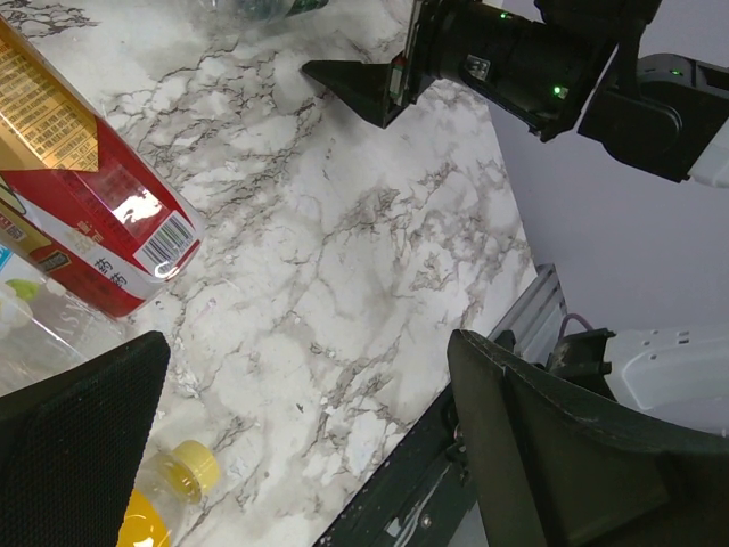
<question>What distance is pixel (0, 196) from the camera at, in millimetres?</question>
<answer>191 millimetres.</answer>
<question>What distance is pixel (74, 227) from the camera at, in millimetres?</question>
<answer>201 millimetres.</answer>
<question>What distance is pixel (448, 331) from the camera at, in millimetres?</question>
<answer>544 millimetres.</answer>
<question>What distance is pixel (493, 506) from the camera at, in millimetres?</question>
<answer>115 millimetres.</answer>
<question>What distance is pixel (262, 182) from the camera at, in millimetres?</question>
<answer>368 millimetres.</answer>
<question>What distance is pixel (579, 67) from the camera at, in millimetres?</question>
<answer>329 millimetres.</answer>
